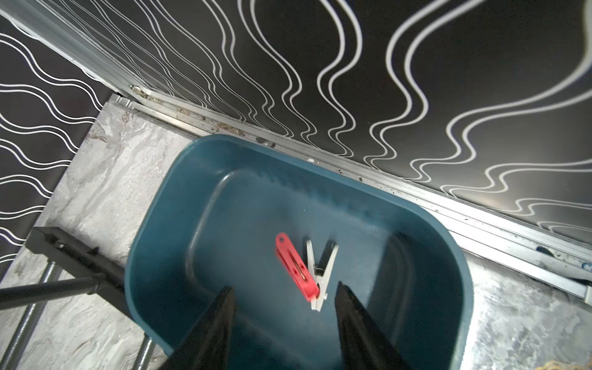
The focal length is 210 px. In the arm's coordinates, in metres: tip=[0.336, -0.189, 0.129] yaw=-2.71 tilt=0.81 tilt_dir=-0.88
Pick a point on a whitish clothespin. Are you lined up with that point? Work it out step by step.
Whitish clothespin: pixel (327, 272)
Spot straight below the gripper: (317, 276)
Offset right in the picture: about 0.009 m
Offset up in the picture: about 0.003 m
Picture right, in the arm's axes = (cos(yaw), sin(yaw)) = (cos(-2.71), sin(-2.71)) = (-0.908, -0.418)
Picture up, in the arm's axes = (-sin(yaw), cos(yaw)) = (0.418, -0.908)
Move = offset right * picture right + offset up * picture up = 0.009 * (-0.908, -0.418) + 0.003 * (0.418, -0.908) = (-0.007, -0.006) m
Target = tip + move = (0.336, -0.189) + (-0.007, -0.006) = (0.329, -0.195) m
Distance to move = sqrt((-0.007)^2 + (-0.006)^2) = 0.009 m
Lined up (within 0.02 m)? 0.009 < 0.02, so yes
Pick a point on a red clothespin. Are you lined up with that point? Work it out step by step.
Red clothespin: pixel (296, 267)
Spot straight below the gripper: (317, 276)
Offset right in the picture: about -0.019 m
Offset up in the picture: about 0.007 m
Picture right, in the arm's axes = (cos(yaw), sin(yaw)) = (cos(-2.71), sin(-2.71)) = (-0.908, -0.418)
Picture up, in the arm's axes = (-sin(yaw), cos(yaw)) = (0.418, -0.908)
Move = offset right * picture right + offset up * picture up = -0.019 * (-0.908, -0.418) + 0.007 * (0.418, -0.908) = (0.020, 0.002) m
Target = tip + move = (0.336, -0.189) + (0.020, 0.002) = (0.356, -0.187) m
Distance to move = sqrt(0.020^2 + 0.002^2) = 0.02010 m
Lined up (within 0.02 m)? 0.02010 >= 0.02, so no
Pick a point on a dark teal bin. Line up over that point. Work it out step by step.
Dark teal bin: pixel (179, 179)
Spot straight below the gripper: (317, 276)
Offset right in the picture: about -0.129 m
Offset up in the picture: about 0.083 m
Picture right, in the arm's axes = (cos(yaw), sin(yaw)) = (cos(-2.71), sin(-2.71)) = (-0.908, -0.418)
Picture up, in the arm's axes = (-sin(yaw), cos(yaw)) = (0.418, -0.908)
Move = offset right * picture right + offset up * picture up = -0.129 * (-0.908, -0.418) + 0.083 * (0.418, -0.908) = (0.152, -0.021) m
Target = tip + move = (0.336, -0.189) + (0.152, -0.021) = (0.488, -0.210) m
Distance to move = sqrt(0.152^2 + (-0.021)^2) = 0.153 m
Lined up to begin with (within 0.02 m)? 0.153 >= 0.02, so no
